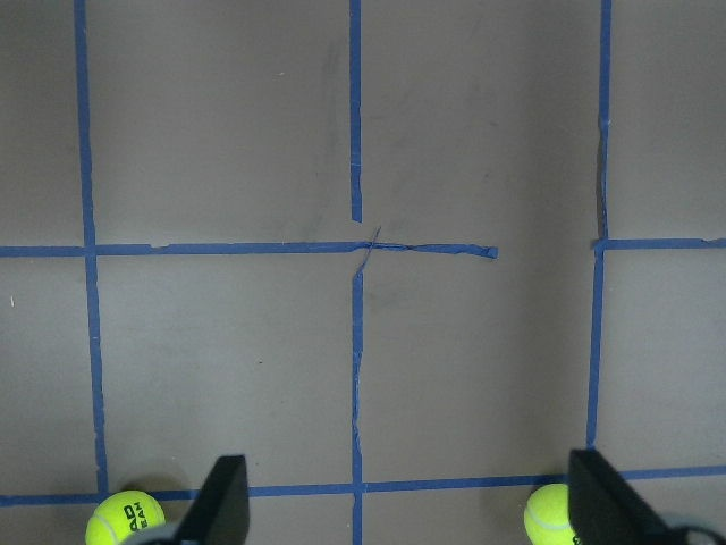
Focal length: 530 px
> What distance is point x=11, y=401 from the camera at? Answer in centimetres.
50.5 cm
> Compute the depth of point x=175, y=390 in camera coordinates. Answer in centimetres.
51.4 cm
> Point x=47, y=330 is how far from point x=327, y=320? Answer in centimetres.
26.5 cm
